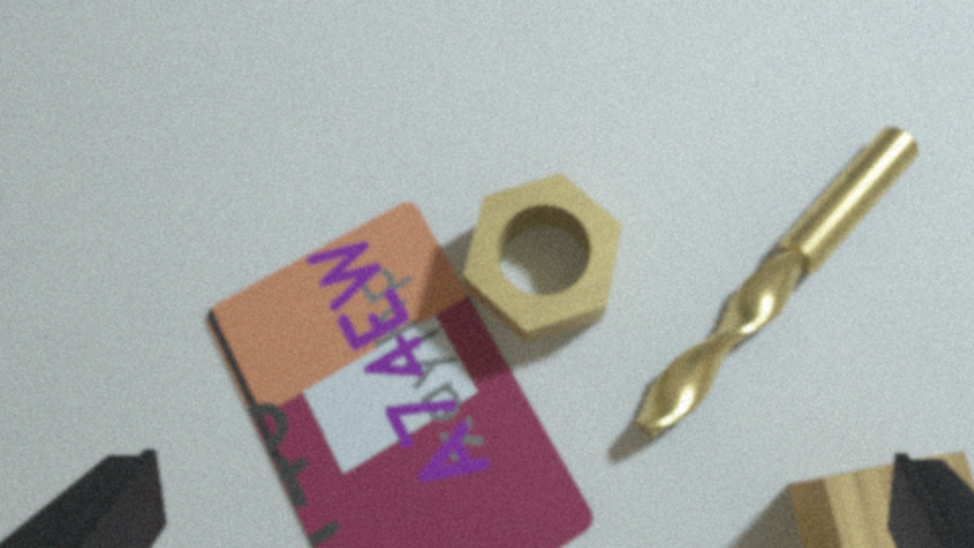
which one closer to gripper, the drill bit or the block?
the block

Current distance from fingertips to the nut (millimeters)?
92 millimeters

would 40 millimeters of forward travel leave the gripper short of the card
yes

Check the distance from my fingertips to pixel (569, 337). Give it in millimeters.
87 millimeters

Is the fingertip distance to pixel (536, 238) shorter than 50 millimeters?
no

